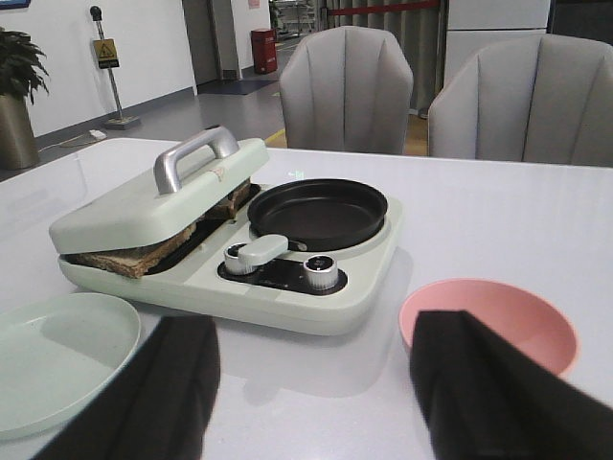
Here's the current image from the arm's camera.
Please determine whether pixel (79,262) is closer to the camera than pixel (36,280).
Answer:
Yes
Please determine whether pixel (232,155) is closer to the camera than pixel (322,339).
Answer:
No
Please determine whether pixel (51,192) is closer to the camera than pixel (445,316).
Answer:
No
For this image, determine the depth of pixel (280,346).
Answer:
45.2 cm
